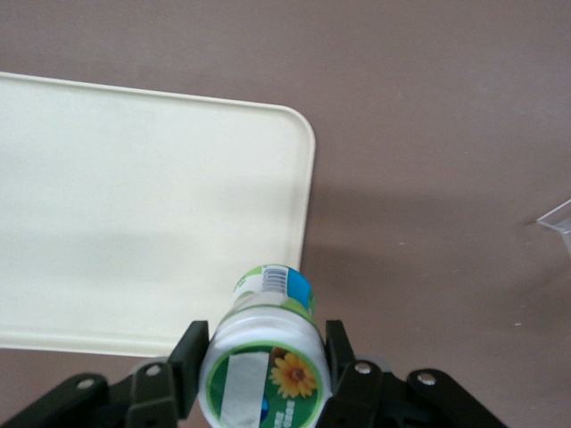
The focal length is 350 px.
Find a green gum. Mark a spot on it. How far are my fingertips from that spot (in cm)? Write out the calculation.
Where the fingertips would meet: at (268, 332), depth ≈ 15.5 cm
Green gum: at (265, 361), depth ≈ 13.1 cm
Forward = object depth - fingertip depth = 13.1 - 15.5 = -2.4 cm
Right of the fingertips ≈ 0.0 cm
Down from the fingertips ≈ 0.3 cm
Total distance = √(forward² + right² + down²) = √((-2.4)² + 0.0² + 0.3²) = 2.4 cm
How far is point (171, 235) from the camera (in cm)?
33.7
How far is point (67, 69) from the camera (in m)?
0.30
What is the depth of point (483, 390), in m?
0.41
